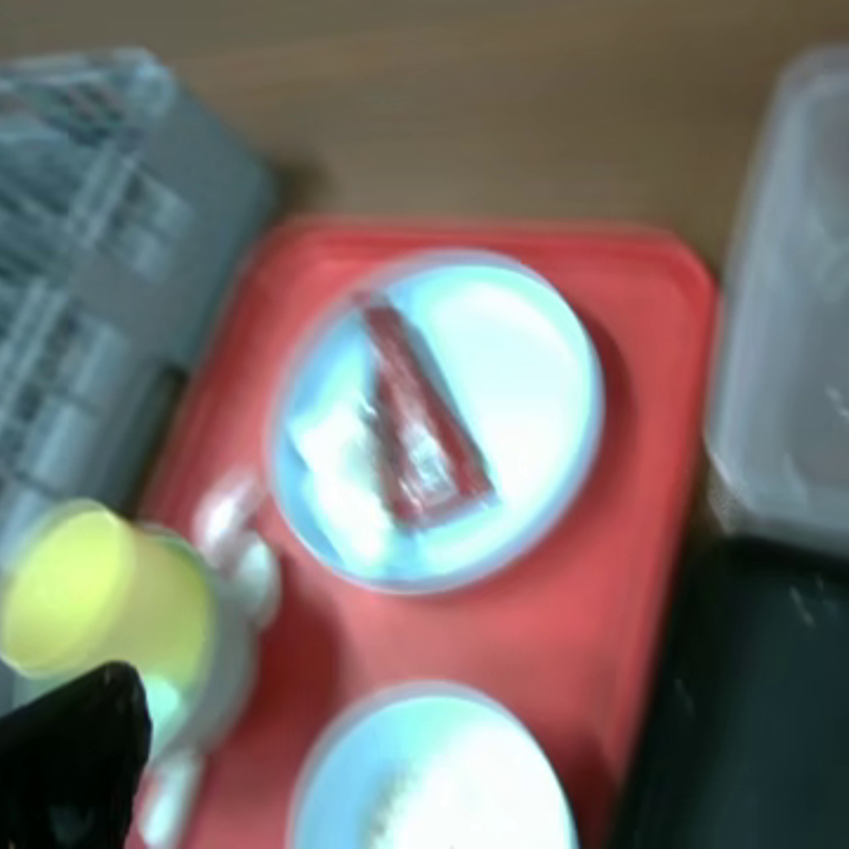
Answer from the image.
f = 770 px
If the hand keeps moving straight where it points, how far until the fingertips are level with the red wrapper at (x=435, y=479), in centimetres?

Around 26.2 cm to go.

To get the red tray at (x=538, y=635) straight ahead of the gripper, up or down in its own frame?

Move down.

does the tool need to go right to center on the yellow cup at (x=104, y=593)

No

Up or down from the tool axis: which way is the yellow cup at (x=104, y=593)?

The gripper should go down.

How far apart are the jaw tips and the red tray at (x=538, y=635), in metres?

The red tray at (x=538, y=635) is 0.267 m away.

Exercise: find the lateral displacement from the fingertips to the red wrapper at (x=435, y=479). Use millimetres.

My estimate is 41 mm left.

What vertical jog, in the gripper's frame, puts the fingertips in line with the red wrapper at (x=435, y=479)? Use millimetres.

Go 112 mm down.

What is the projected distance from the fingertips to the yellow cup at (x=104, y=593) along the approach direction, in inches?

The yellow cup at (x=104, y=593): 7.6 in.

